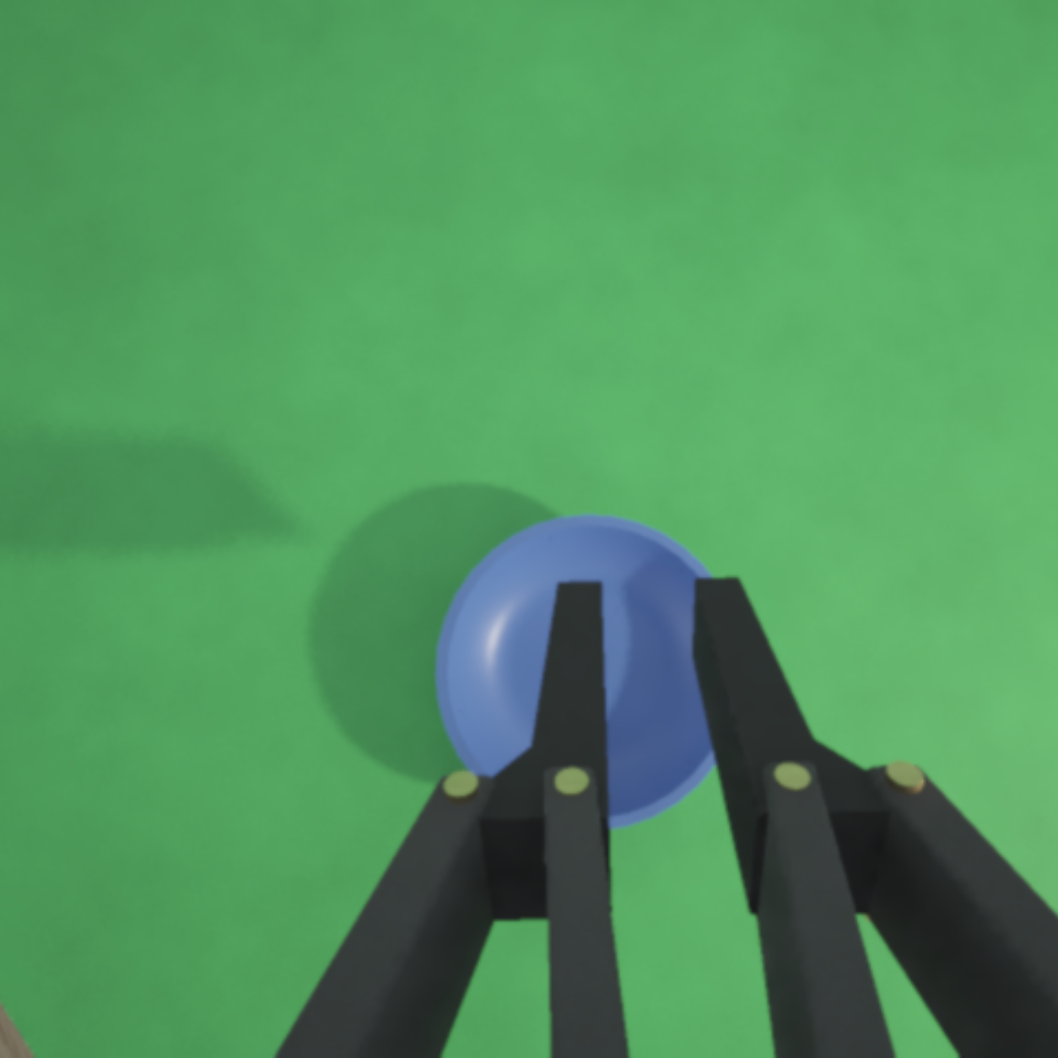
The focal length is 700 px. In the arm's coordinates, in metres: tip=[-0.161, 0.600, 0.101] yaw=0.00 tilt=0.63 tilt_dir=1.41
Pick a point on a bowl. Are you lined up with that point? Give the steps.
Bowl: at (638, 655)
Where the gripper would land if lowered straight down: (616, 627)
Offset right in the image ~ 0.007 m
Offset up in the image ~ -0.008 m
Image right, in the arm's axes = (cos(yaw), sin(yaw)) = (cos(0.00), sin(0.00)) = (1.000, 0.000)
Image up, in the arm's axes = (-sin(yaw), cos(yaw)) = (0.000, 1.000)
Move = offset right * image right + offset up * image up = 0.007 * (1.000, 0.000) + (-0.008) * (0.000, 1.000) = (0.007, -0.008) m
Goal = tip + move = (-0.161, 0.600) + (0.007, -0.008) = (-0.154, 0.592) m
Distance to move = sqrt(0.007**2 + (-0.008)**2) = 0.011 m
Lined up (within 0.02 m)? 0.011 < 0.02, so yes
